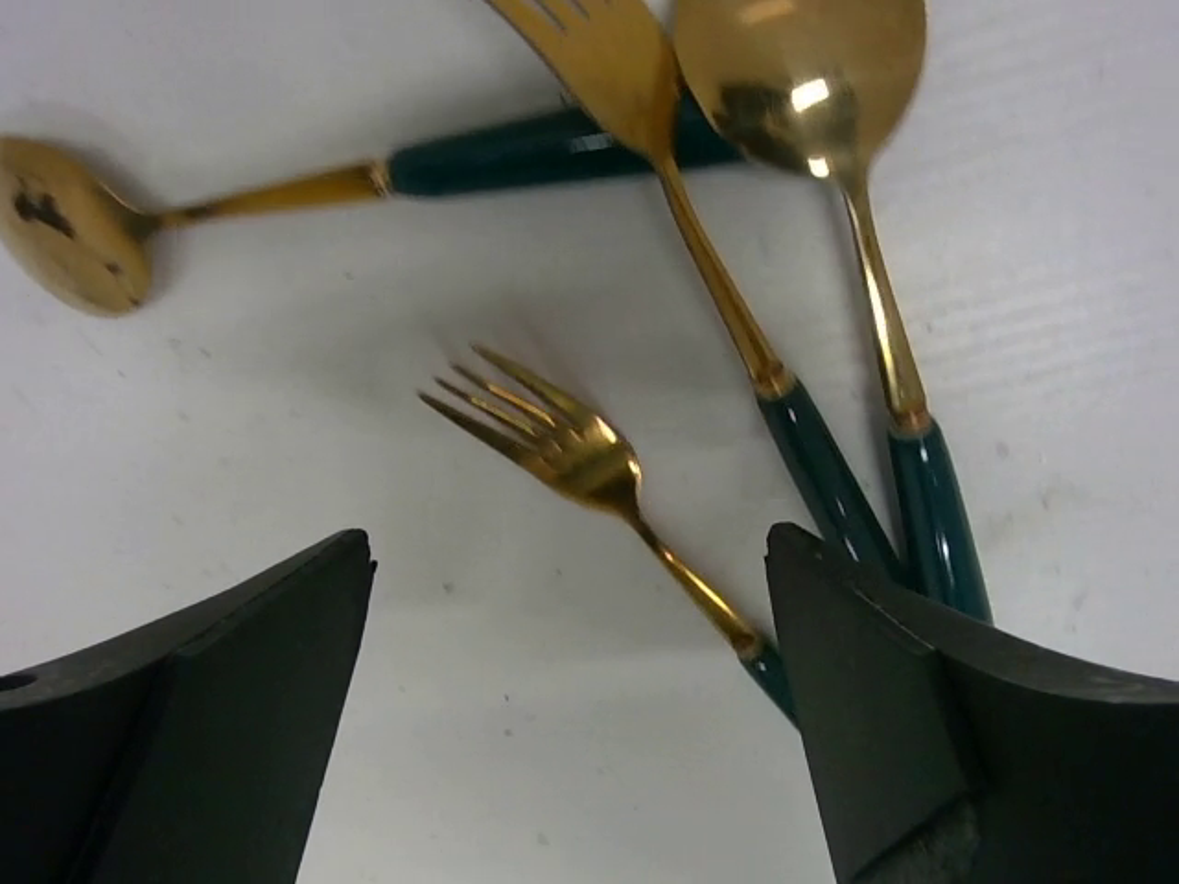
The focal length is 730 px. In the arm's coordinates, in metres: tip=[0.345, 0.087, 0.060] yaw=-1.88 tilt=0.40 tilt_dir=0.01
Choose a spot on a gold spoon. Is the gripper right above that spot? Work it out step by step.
Gold spoon: pixel (804, 81)
Where the gripper would land: (588, 466)
Gap right in the picture ≈ 0.040 m
Gap up in the picture ≈ 0.083 m
Picture right, in the arm's axes = (cos(yaw), sin(yaw)) = (cos(-1.88), sin(-1.88)) = (-0.304, -0.953)
Picture up, in the arm's axes = (-sin(yaw), cos(yaw)) = (0.953, -0.304)
Move = gap right * picture right + gap up * picture up = 0.040 * (-0.304, -0.953) + 0.083 * (0.953, -0.304) = (0.067, -0.063) m
Goal = tip + move = (0.345, 0.087) + (0.067, -0.063) = (0.412, 0.024) m
Distance to move = sqrt(0.067^2 + (-0.063)^2) = 0.092 m
Lined up (within 0.02 m)? 0.092 >= 0.02, so no
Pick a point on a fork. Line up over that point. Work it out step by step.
Fork: pixel (559, 441)
Where the gripper would land: (588, 466)
Gap right in the picture ≈ -0.007 m
Gap up in the picture ≈ 0.006 m
Picture right, in the arm's axes = (cos(yaw), sin(yaw)) = (cos(-1.88), sin(-1.88)) = (-0.304, -0.953)
Picture up, in the arm's axes = (-sin(yaw), cos(yaw)) = (0.953, -0.304)
Move = gap right * picture right + gap up * picture up = -0.007 * (-0.304, -0.953) + 0.006 * (0.953, -0.304) = (0.008, 0.005) m
Goal = tip + move = (0.345, 0.087) + (0.008, 0.005) = (0.353, 0.092) m
Distance to move = sqrt(0.008^2 + 0.005^2) = 0.009 m
Lined up to begin with (within 0.02 m)? 0.009 < 0.02, so yes
